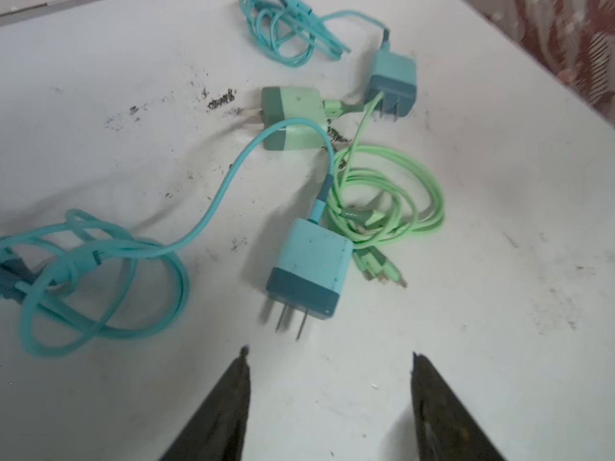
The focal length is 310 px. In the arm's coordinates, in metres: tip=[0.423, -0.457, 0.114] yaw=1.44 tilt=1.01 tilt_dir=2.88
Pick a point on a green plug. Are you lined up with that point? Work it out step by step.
Green plug: at (294, 110)
Where the gripper would land, going straight down: (291, 379)
Gap right in the image ≈ -0.009 m
Gap up in the image ≈ 0.160 m
Image right, in the arm's axes = (cos(yaw), sin(yaw)) = (cos(1.44), sin(1.44)) = (0.130, 0.991)
Image up, in the arm's axes = (-sin(yaw), cos(yaw)) = (-0.991, 0.130)
Move = gap right · image right + gap up · image up = -0.009 · (0.130, 0.991) + 0.160 · (-0.991, 0.130) = (-0.160, 0.012) m
Target = tip + move = (0.423, -0.457) + (-0.160, 0.012) = (0.263, -0.445) m
Distance to move = √((-0.160)² + 0.012²) = 0.160 m
Lined up (within 0.02 m)? 0.160 ≥ 0.02, so no
